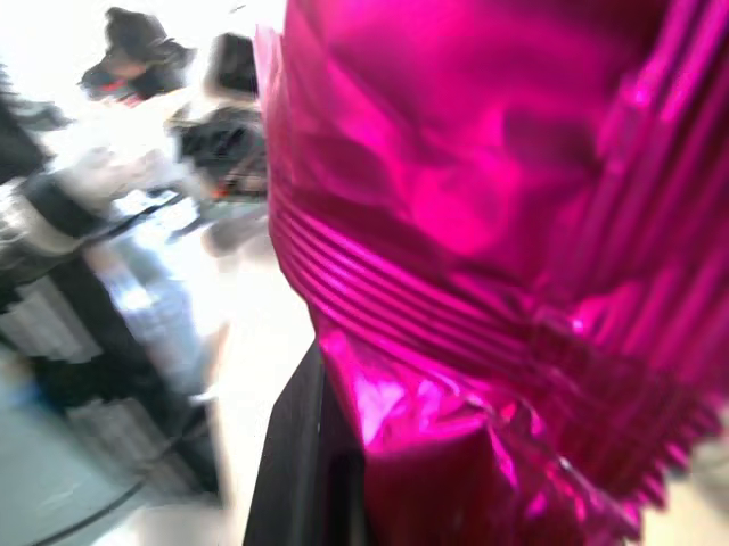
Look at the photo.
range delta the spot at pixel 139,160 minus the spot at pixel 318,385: 23.3 cm.
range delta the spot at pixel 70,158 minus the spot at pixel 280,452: 22.8 cm.
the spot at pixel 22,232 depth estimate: 30.5 cm.
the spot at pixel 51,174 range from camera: 30.3 cm.
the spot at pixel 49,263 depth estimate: 32.2 cm.
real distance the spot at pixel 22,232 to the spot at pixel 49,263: 2.8 cm.
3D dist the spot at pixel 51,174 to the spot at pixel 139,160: 6.3 cm.
